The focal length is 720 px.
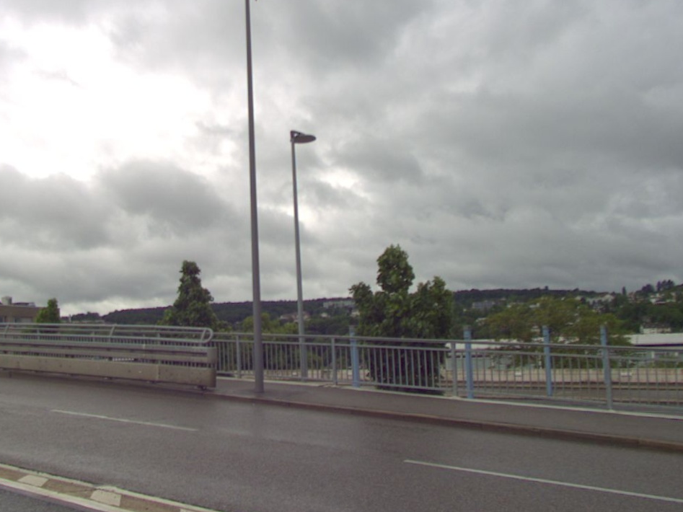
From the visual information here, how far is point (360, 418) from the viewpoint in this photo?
1145 cm

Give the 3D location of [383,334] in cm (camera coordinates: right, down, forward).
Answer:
(78, 153, 1466)

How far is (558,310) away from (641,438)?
5492cm

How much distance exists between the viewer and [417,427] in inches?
427

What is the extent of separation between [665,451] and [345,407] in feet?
14.8

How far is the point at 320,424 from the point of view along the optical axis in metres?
10.7

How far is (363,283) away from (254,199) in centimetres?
332

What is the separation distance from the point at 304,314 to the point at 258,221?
3.92 meters

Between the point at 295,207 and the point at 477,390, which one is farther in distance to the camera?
the point at 295,207

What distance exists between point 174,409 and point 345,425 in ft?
9.74

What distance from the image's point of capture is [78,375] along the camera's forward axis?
50.7 ft

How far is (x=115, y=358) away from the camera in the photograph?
14836 mm

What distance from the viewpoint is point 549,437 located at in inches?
407

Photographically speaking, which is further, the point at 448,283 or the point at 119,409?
the point at 448,283

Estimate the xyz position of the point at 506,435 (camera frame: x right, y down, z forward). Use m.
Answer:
(2.24, 2.44, 10.49)

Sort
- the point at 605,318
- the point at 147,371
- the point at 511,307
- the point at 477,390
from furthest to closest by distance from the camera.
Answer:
1. the point at 511,307
2. the point at 605,318
3. the point at 147,371
4. the point at 477,390

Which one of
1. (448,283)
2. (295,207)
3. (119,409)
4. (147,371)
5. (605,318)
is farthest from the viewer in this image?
(605,318)

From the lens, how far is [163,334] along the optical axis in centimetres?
1709

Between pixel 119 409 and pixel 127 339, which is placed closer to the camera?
pixel 119 409

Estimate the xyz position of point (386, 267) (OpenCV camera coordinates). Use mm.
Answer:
(890, 243, 15593)

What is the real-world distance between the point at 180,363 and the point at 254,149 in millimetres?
4404

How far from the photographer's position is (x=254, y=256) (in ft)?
44.6

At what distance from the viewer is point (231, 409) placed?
12031mm
